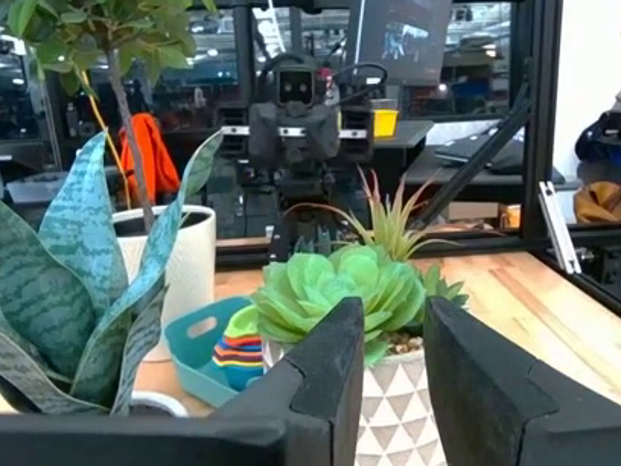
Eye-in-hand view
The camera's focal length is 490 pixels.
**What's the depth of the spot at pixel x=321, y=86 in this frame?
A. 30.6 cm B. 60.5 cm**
B

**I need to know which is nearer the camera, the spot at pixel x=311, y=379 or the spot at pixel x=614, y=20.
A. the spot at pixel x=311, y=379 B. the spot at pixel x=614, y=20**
A

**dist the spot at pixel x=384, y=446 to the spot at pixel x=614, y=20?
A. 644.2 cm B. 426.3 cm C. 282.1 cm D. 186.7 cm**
C

